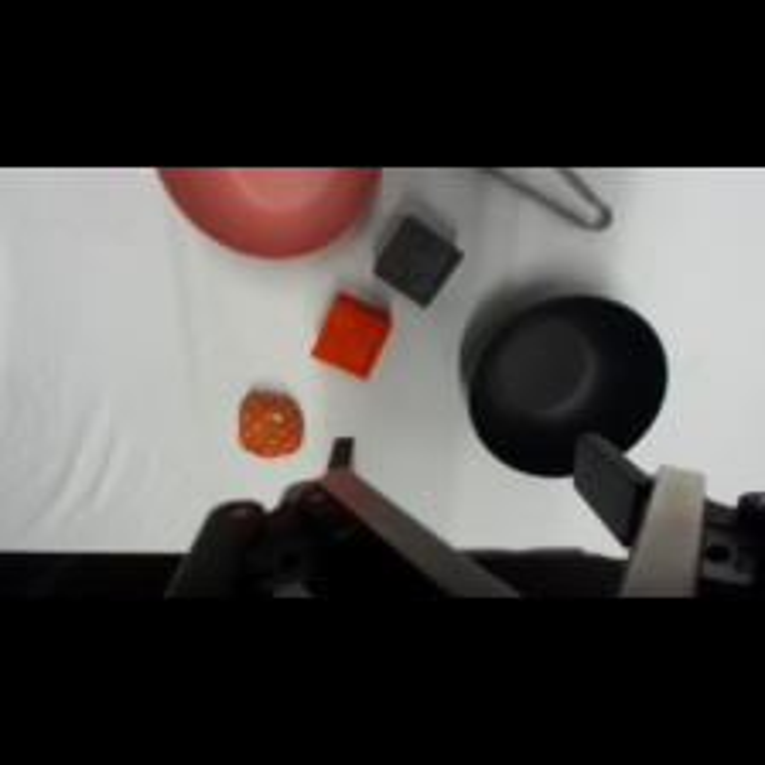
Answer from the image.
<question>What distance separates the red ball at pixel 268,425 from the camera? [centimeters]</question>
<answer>40.3cm</answer>
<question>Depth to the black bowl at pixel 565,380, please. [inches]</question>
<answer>16.8in</answer>
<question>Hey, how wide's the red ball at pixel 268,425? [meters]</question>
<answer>0.060m</answer>
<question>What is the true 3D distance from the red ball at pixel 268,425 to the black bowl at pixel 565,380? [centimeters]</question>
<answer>30.4cm</answer>
